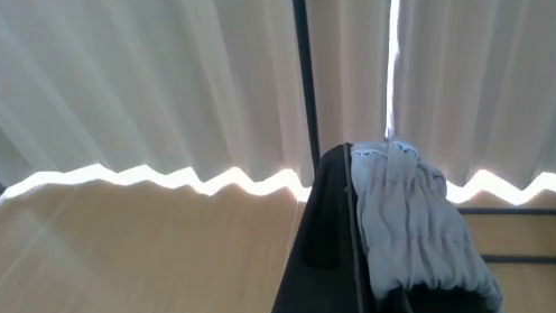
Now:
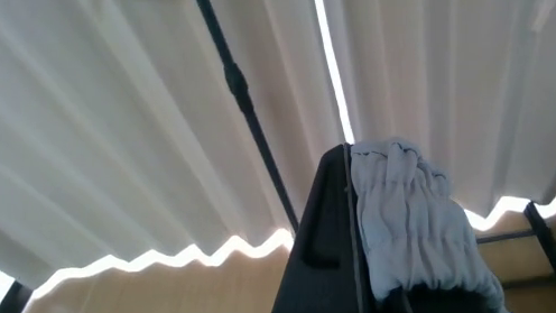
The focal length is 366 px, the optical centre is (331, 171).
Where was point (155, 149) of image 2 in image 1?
[169, 28]
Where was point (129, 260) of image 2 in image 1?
[117, 172]
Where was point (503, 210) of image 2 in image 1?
[541, 187]
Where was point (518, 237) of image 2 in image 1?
out of view
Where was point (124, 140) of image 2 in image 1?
[136, 6]
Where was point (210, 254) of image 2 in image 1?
[204, 181]
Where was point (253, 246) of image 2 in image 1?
[254, 181]
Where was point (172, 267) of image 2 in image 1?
[162, 188]
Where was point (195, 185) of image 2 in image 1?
[205, 89]
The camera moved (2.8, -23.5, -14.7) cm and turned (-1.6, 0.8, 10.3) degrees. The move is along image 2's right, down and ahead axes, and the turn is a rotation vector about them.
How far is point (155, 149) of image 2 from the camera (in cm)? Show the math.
In image 1: (169, 28)
Lens distortion: small
Without the rotation = (169, 28) rotated by (1.6, -0.8, -10.3) degrees = (137, 48)
Parallax in y = 48 - 149 = -101 px
Pixels from centre = 48 - 171 = -123 px
Depth = (focal length * move down - pixels from centre * move ahead) / parallax = (366 * (-23.5) - (-123) * (-14.7)) / (-101) = (-8601 - 1808.1) / (-101) = -10409.1 / (-101) = 103.1 cm
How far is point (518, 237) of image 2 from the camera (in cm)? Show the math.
In image 1: out of view, so can't triangulate
Depth: about 119.1 cm
